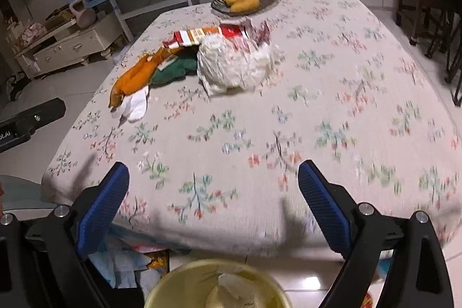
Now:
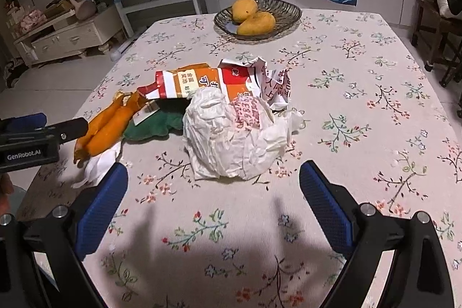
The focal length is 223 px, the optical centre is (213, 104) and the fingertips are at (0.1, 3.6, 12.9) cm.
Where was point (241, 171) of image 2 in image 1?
[241, 81]
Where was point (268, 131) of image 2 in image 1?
[256, 54]
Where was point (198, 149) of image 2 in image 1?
[209, 71]
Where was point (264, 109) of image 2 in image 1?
[252, 44]
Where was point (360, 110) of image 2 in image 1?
[327, 48]
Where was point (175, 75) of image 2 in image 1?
[189, 32]
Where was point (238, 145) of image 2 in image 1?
[236, 62]
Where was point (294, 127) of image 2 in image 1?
[275, 57]
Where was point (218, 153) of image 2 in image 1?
[224, 68]
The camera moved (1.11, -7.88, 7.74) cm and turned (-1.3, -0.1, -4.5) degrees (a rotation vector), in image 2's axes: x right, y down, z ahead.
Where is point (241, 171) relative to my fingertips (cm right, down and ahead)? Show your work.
In image 1: (241, 81)
Lens distortion: small
With the camera's turn undone = (241, 81) rotated by (1.3, 0.1, 4.5) degrees = (243, 78)
Parallax in y = 78 - 171 = -93 px
Pixels from centre = 78 - 104 = -26 px
Depth = (focal length * move down - pixels from centre * move ahead) / parallax = (223 * (-7.88) - (-26) * 7.74) / (-93) = (-1757.24 - (-201.24)) / (-93) = -1556 / (-93) = 16.7 cm
Right of the camera ≈ 2.2 cm
Down from the camera ≈ 5.2 cm
From the fingertips = (right, down, depth) - fingertips = (2.2, 5.2, 16.7) - (0.1, 3.6, 12.9) = (2.1, 1.6, 3.8) cm
Would the fingertips close on that exact spot? no
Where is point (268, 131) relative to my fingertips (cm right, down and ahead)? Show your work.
In image 1: (256, 54)
Lens distortion: small
With the camera's turn undone = (256, 54) rotated by (1.3, 0.1, 4.5) degrees = (261, 52)
Parallax in y = 52 - 131 = -79 px
Pixels from centre = 52 - 104 = -52 px
Depth = (focal length * move down - pixels from centre * move ahead) / parallax = (223 * (-7.88) - (-52) * 7.74) / (-79) = (-1757.24 - (-402.48)) / (-79) = -1354.76 / (-79) = 17.1 cm
Right of the camera ≈ 4.4 cm
Down from the camera ≈ 2.1 cm
From the fingertips = (right, down, depth) - fingertips = (4.4, 2.1, 17.1) - (0.1, 3.6, 12.9) = (4.3, -1.5, 4.2) cm
Would the fingertips close on that exact spot? no
